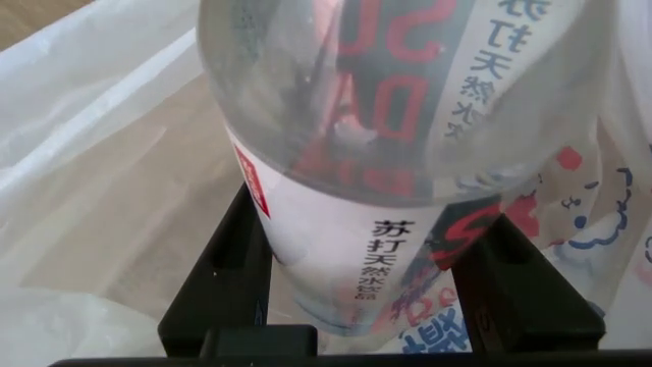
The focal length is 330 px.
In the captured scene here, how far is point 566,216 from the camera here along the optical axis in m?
0.201

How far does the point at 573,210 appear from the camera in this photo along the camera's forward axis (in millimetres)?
199

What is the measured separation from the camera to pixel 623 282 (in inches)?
6.87

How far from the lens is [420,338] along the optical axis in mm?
174

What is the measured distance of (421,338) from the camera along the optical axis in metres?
0.174

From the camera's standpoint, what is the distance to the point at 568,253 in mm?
193

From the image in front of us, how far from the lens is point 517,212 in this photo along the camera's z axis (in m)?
0.215

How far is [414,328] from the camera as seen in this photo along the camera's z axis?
177 mm
